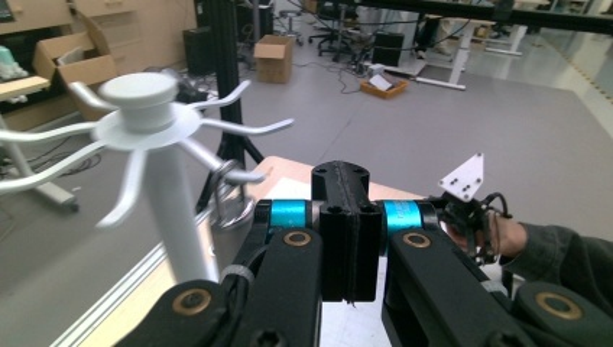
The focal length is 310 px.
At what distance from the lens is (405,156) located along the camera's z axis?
205.5 cm

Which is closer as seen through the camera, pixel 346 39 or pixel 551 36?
pixel 346 39

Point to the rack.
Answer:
(155, 122)

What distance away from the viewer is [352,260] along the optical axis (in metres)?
0.086

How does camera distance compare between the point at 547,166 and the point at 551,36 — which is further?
the point at 551,36

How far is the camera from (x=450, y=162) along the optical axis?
2019 mm

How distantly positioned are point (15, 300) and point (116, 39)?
203.6 centimetres

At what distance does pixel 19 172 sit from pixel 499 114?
10.997ft

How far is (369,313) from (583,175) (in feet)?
7.323

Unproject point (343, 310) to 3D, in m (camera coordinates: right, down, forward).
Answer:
(0.059, 0.222, 0.509)

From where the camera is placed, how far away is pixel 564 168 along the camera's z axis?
204.5 cm

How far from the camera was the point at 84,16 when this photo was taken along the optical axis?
2.019 m

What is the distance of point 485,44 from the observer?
4.575 metres

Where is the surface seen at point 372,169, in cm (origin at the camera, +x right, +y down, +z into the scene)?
(39.8, -2.1, 191.3)

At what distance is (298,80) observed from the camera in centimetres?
311.4

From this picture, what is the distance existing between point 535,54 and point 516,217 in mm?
4152

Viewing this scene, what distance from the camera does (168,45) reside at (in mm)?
2928

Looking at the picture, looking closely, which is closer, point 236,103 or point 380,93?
point 236,103
